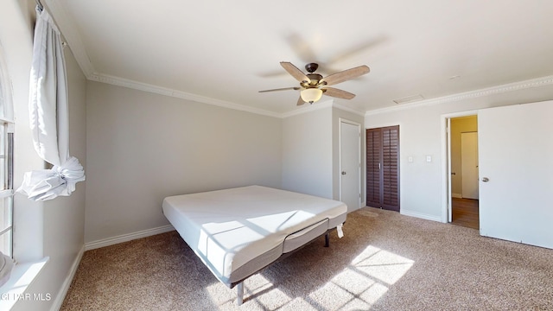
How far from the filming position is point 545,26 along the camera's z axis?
1.60 m

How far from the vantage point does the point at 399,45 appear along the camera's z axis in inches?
73.8

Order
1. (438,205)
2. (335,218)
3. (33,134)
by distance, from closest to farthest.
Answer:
1. (33,134)
2. (335,218)
3. (438,205)

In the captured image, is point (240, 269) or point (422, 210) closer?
point (240, 269)

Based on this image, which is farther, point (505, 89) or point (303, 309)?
point (505, 89)

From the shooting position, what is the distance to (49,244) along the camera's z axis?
139 cm

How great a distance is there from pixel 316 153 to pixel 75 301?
3.66m

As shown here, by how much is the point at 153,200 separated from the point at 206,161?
1.01 m

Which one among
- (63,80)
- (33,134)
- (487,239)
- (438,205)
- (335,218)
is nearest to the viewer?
(33,134)

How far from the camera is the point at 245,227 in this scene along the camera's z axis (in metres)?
1.72

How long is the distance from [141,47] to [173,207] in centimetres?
177

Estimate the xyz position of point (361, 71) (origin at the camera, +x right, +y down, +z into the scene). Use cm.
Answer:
(84, -83, 188)

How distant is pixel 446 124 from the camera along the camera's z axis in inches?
138

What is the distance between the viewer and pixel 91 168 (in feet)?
8.17

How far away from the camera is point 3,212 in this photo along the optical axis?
1160mm

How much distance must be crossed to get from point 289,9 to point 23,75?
181 centimetres

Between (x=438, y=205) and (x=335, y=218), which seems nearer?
(x=335, y=218)

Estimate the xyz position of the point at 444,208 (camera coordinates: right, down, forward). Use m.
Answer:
(3.03, 0.96, 3.45)

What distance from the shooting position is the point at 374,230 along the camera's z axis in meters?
3.10

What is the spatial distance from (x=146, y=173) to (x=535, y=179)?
5459 millimetres

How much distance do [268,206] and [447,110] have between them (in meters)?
3.66

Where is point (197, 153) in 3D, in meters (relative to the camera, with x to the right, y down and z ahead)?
(-1.40, -0.04, 3.38)

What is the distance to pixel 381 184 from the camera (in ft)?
14.2
